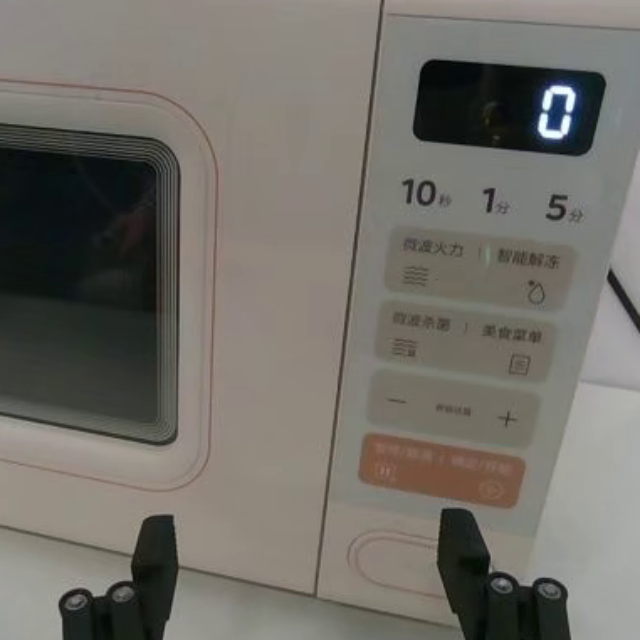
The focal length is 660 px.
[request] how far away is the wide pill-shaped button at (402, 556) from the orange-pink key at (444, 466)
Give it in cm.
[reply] roughly 4.6 centimeters
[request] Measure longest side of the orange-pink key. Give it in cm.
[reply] roughly 5.8 centimeters
